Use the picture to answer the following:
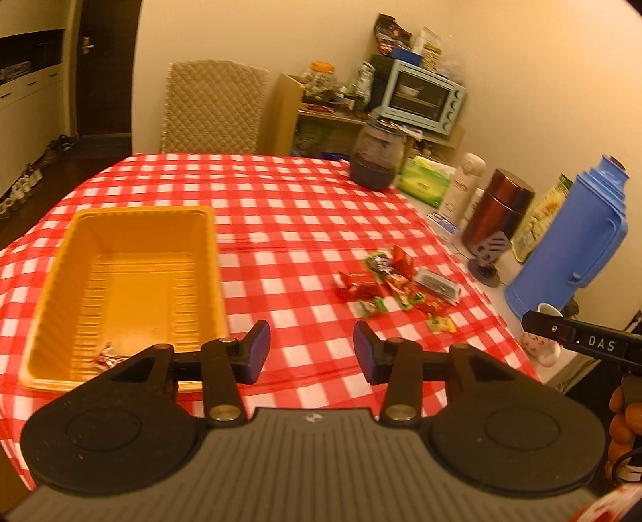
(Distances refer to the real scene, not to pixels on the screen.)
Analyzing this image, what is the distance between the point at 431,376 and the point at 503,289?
1.913 ft

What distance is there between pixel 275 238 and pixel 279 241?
11 mm

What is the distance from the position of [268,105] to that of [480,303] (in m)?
1.341

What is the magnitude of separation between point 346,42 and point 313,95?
0.401m

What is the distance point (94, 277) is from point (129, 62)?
2.925 m

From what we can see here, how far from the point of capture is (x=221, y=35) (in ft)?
3.551

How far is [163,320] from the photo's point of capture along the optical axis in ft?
1.059

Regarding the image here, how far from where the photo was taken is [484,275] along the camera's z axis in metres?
0.558

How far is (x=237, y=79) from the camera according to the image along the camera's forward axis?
1083 millimetres

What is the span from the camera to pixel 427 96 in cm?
128.1

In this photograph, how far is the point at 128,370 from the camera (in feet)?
0.247

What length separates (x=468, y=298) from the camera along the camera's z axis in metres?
0.486

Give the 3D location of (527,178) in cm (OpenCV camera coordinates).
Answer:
(91.3, -31.9, 100.5)

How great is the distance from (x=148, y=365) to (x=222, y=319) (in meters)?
0.195

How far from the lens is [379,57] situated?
122.5cm

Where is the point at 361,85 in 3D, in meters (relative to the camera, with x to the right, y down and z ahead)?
(0.240, -0.825, 1.293)

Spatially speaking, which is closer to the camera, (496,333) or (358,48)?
(496,333)

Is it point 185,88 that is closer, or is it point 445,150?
point 185,88

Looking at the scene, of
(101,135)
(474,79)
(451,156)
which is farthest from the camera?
(101,135)

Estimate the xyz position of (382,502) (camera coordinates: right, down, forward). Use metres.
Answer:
(0.012, 0.041, 0.035)

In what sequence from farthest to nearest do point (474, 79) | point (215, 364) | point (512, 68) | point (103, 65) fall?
point (103, 65) → point (474, 79) → point (512, 68) → point (215, 364)

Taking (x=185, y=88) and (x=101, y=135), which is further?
(x=101, y=135)

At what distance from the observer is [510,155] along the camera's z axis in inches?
42.47
